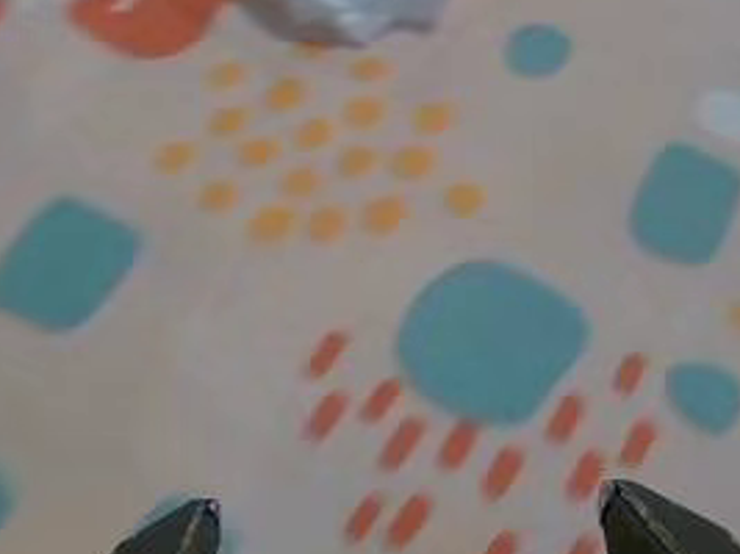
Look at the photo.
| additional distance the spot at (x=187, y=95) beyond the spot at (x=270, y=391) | 4.4 centimeters. |
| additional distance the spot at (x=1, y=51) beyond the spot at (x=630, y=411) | 5.7 centimeters. |
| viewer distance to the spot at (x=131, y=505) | 15.2 centimeters. |
